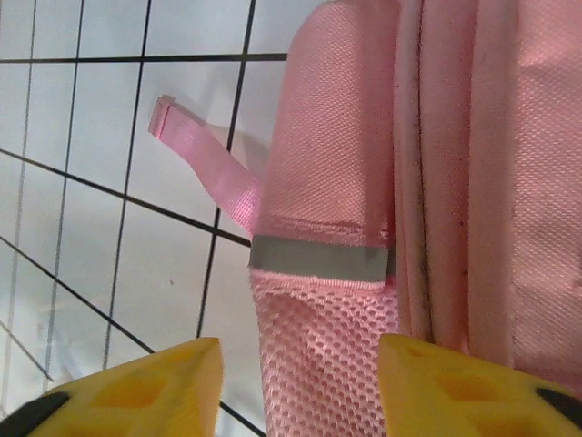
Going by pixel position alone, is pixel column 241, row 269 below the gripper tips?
no

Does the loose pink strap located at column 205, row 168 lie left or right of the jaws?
left

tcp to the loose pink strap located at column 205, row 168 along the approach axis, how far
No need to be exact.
around 0.13 m

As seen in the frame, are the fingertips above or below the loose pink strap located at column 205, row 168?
below

